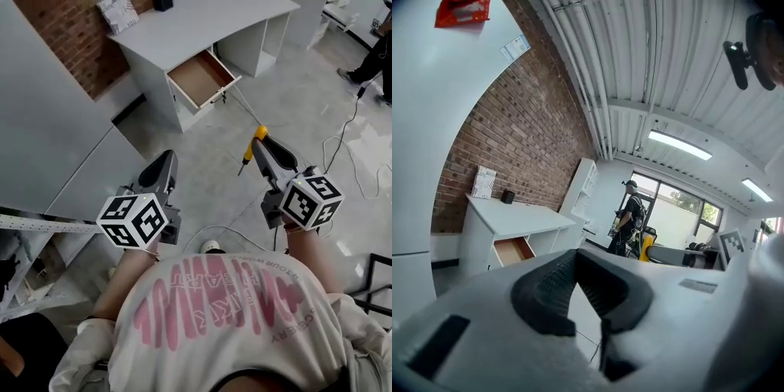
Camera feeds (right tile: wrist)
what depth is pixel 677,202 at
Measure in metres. 3.32 m
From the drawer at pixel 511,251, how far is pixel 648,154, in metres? 3.57 m
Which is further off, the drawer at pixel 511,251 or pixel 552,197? pixel 552,197
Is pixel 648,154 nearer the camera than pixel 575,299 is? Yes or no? no
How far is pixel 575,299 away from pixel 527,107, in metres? 2.41 m
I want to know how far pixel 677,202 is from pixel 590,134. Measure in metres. 3.38 m
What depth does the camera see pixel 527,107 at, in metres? 0.88 m
